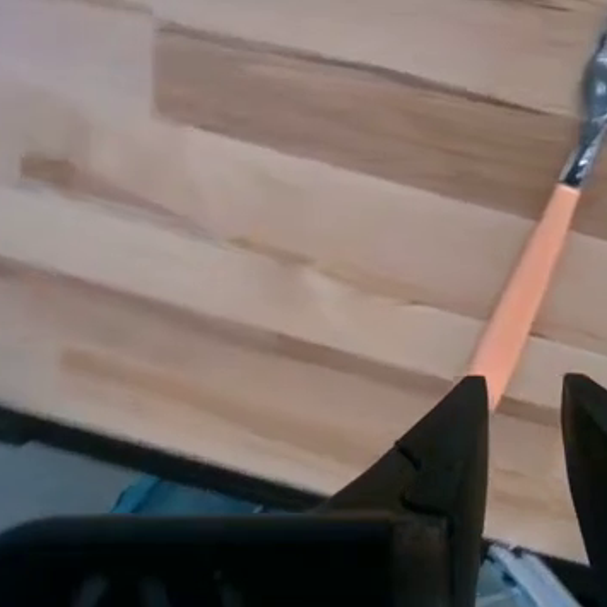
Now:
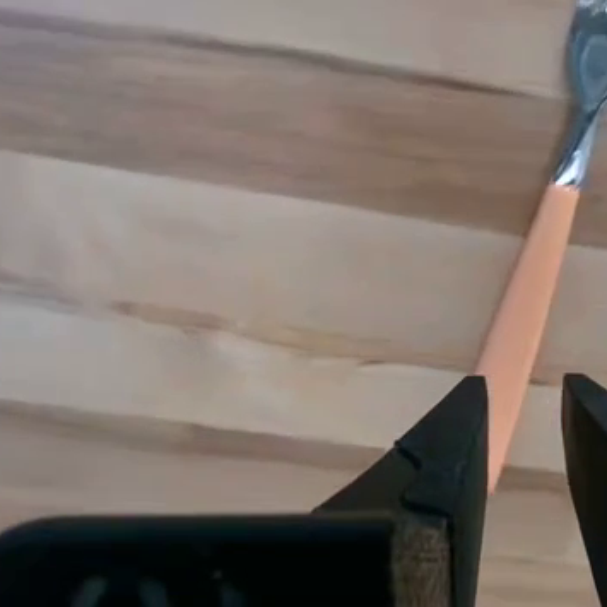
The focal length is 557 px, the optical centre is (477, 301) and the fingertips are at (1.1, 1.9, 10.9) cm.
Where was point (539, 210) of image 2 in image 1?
[548, 203]
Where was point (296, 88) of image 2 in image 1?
[374, 94]
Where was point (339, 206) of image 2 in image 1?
[397, 184]
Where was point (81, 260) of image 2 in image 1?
[214, 205]
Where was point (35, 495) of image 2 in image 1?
[170, 372]
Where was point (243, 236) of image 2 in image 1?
[327, 199]
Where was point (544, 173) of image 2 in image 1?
[554, 175]
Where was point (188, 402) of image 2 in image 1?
[280, 317]
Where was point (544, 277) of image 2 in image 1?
[547, 257]
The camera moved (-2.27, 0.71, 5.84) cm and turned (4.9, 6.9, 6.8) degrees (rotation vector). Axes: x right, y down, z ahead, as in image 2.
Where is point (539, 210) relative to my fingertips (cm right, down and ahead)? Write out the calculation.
Match in image 1: (548, 203)
Lens distortion: small
Without the rotation = (548, 203) rotated by (-4.9, -6.9, -6.8) degrees = (471, 248)
Disparity in x = 471 − 539 = -68 px
Pixels from centre = 471 − 477 = -6 px
Depth = (focal length × move right − pixels from centre × move ahead) ÷ disparity = (557 × (-2.27) − (-6) × 5.84) ÷ (-68) = (-1264.39 − (-35.04)) ÷ (-68) = -1229.35 ÷ (-68) = 18.1 cm
Right of the camera = (x − centre x) × depth ÷ focal length = (539 − 477) × 18.1 ÷ 557 = 2.0 cm
Down from the camera = (y − centre y) × depth ÷ focal length = (210 − 301) × 18.1 ÷ 557 = -3.0 cm
Offset = (right, down, depth) − fingertips = (2.0, -3.0, 18.1) − (1.1, 1.9, 10.9) = (0.9, -4.9, 7.2) cm
If I closed now, would that point be between the fingertips? no
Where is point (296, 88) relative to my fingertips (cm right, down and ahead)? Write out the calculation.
Match in image 1: (374, 94)
Lens distortion: small
Without the rotation = (374, 94) rotated by (-4.9, -6.9, -6.8) degrees = (285, 158)
Disparity in y = 158 − 88 = 70 px
Pixels from centre = 158 − 301 = -143 px
Depth = (focal length × move down − pixels from centre × move ahead) ÷ disparity = (557 × 0.71 − (-143) × 5.84) ÷ 70 = (395.47 − (-835.12)) ÷ 70 = 1230.59 ÷ 70 = 17.6 cm
Right of the camera = (x − centre x) × depth ÷ focal length = (296 − 477) × 17.6 ÷ 557 = -5.7 cm
Down from the camera = (y − centre y) × depth ÷ focal length = (88 − 301) × 17.6 ÷ 557 = -6.7 cm
Offset = (right, down, depth) − fingertips = (-5.7, -6.7, 17.6) − (1.1, 1.9, 10.9) = (-6.8, -8.6, 6.7) cm
If I closed now, would that point be between the fingertips? no
